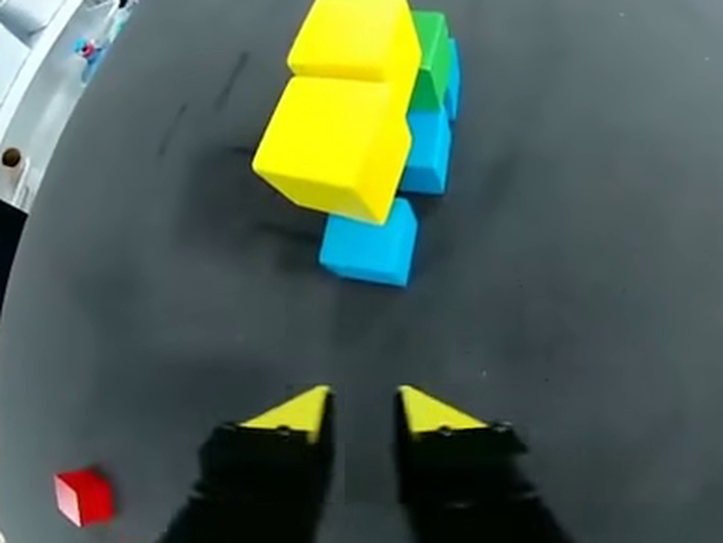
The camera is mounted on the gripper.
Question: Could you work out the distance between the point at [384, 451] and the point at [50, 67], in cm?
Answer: 192.9

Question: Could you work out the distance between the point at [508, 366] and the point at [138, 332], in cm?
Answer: 20.4

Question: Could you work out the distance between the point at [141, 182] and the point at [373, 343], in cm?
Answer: 18.8

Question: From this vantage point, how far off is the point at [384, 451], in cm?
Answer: 16.0

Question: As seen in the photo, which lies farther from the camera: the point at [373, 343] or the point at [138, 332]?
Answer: point at [138, 332]

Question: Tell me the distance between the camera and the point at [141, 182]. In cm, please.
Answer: 22.9

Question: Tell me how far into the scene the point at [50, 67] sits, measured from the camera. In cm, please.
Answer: 112.4

